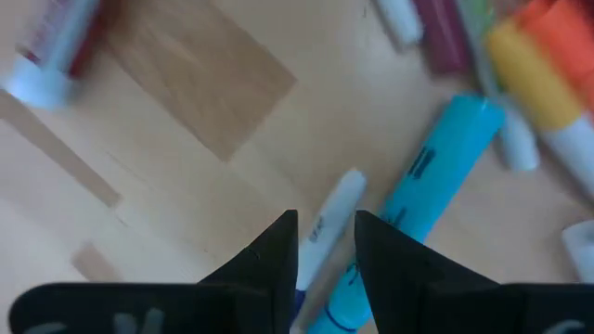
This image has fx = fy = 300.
Point column 290, row 70 has a depth from the camera of 0.118 m.
The distance from the camera to the thick blue marker seen at column 436, row 175 is 0.102 m.
The camera is separated from point column 355, row 282 by 0.113 m.
The estimated depth of point column 292, row 196 from the camera is 0.124 m.
Measured from the camera, point column 452, row 210 is 0.116 m away.
